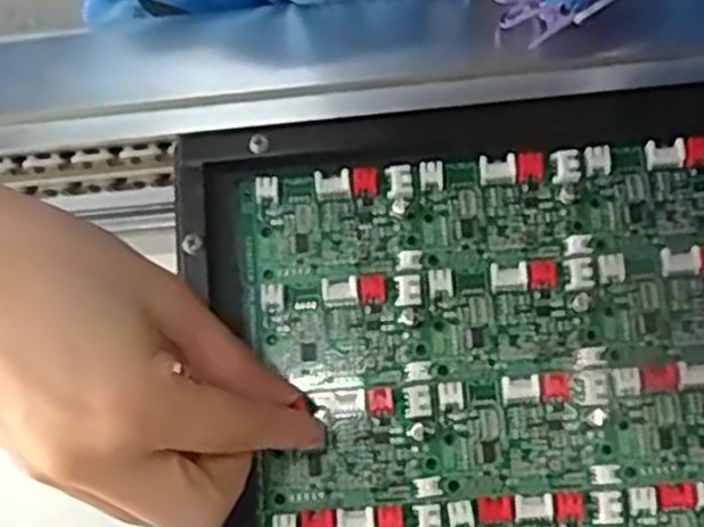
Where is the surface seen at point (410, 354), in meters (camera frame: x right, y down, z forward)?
(0.021, 0.032, 0.284)

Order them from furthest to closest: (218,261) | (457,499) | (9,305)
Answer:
(218,261) > (457,499) > (9,305)

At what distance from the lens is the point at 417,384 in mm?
279

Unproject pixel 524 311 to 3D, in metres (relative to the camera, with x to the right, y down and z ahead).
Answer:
(0.061, 0.017, 0.285)

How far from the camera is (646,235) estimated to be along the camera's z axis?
0.939 feet

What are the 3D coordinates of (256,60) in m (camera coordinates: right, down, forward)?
(-0.037, -0.079, 0.334)

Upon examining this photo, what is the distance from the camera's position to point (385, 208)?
0.300 m

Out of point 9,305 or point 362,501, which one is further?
point 362,501

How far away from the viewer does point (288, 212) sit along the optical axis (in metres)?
0.302

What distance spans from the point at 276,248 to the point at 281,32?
3.39 inches

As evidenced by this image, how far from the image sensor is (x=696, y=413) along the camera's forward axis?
269 millimetres

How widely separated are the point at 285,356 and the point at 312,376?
0.040 ft

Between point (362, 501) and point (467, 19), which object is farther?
point (467, 19)

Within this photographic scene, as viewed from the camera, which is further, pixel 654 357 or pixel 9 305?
pixel 654 357

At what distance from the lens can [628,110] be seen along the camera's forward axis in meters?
0.297

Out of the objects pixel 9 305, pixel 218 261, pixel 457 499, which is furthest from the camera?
pixel 218 261

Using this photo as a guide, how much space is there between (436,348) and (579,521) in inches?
2.92

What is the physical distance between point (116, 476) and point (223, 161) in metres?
0.128

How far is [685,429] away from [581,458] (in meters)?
0.036

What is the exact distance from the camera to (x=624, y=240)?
287mm

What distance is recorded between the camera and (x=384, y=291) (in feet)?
0.948

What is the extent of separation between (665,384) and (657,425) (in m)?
0.014

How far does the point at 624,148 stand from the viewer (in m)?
0.294
